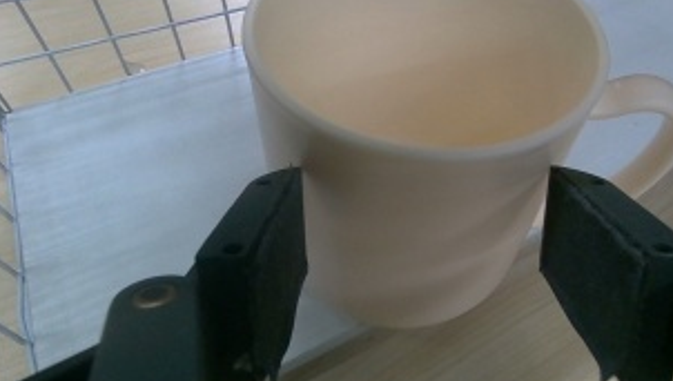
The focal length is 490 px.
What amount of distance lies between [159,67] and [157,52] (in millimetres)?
37

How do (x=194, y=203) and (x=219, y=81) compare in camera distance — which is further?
(x=219, y=81)

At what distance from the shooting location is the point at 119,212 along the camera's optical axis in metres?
0.188

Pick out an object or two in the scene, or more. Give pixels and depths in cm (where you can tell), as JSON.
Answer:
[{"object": "cream mug", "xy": [420, 96]}, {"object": "white floor panel", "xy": [116, 183], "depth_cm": 19.5}]

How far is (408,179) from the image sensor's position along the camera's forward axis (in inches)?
3.46

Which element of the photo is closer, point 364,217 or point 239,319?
point 239,319

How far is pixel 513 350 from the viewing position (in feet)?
0.557

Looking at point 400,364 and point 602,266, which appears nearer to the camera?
point 602,266

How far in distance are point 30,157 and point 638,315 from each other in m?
0.217

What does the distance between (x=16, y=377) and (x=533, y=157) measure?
0.176 m

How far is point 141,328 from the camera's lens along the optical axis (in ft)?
0.213

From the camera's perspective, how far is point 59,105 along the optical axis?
22.0 centimetres

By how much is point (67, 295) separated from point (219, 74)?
0.113 meters

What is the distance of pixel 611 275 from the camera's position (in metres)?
0.075

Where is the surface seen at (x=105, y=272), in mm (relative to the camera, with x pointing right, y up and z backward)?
(-78, -28, -174)

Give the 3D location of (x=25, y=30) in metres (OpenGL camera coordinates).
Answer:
(-0.169, 0.088, -0.276)

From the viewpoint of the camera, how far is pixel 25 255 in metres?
0.178

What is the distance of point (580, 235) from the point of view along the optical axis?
8.4 cm
